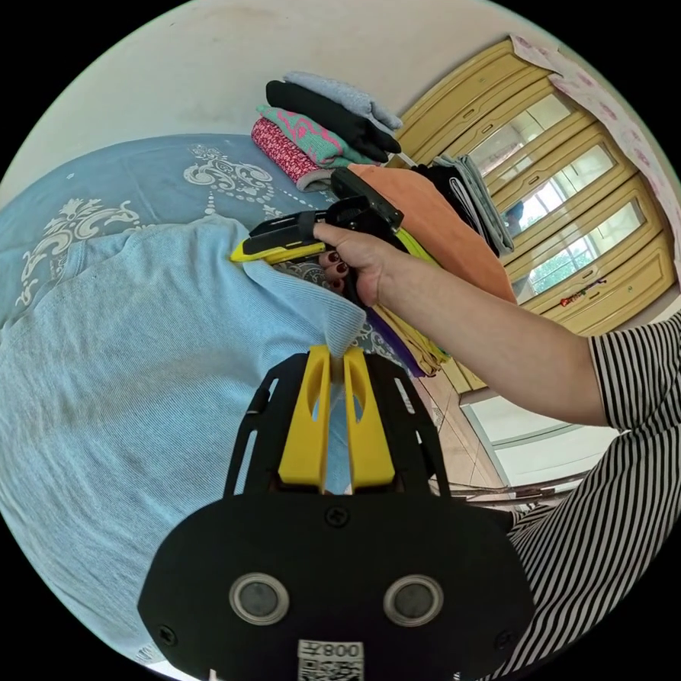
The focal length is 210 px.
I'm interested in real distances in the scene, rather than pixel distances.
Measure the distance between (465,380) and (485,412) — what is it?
352mm

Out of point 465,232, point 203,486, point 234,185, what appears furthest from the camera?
point 234,185

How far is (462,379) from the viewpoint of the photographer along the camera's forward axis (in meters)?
1.723

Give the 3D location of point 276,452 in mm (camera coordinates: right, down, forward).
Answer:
(-22, 38, 65)

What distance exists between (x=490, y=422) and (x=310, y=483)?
2.206 meters

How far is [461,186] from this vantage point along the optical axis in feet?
1.874

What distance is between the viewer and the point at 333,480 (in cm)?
25.9

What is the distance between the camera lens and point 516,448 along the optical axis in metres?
1.513

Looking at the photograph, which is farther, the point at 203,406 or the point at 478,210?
the point at 478,210

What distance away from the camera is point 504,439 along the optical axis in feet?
5.227

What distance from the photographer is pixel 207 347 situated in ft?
0.805

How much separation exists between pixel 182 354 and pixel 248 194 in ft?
1.434

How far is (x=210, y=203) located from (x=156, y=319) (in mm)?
305

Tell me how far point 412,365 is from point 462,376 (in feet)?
5.167

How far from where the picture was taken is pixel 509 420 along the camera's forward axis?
1460mm

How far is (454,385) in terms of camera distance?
70.84 inches

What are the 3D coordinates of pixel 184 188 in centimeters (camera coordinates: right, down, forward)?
(-34.7, -34.9, 33.0)

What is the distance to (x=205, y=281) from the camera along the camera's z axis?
27.0cm

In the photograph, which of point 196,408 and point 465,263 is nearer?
point 196,408

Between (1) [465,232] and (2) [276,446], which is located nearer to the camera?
(2) [276,446]

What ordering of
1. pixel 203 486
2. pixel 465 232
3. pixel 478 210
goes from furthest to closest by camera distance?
pixel 478 210, pixel 465 232, pixel 203 486

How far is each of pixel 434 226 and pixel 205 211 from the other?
448 mm

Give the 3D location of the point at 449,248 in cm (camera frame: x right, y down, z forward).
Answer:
(19.4, -16.4, 33.5)
